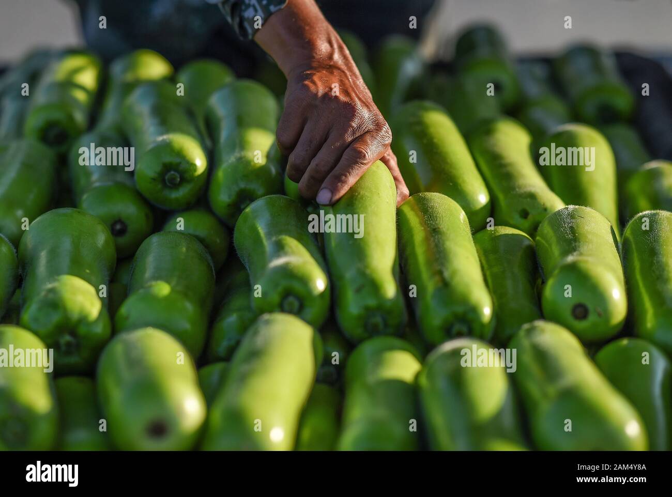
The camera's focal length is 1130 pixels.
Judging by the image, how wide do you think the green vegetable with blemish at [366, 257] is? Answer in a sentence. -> In reality, the green vegetable with blemish at [366, 257] is 0.059 m wide.
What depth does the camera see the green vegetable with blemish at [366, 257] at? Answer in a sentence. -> Measured from the camera, the green vegetable with blemish at [366, 257] is 0.964 m away.
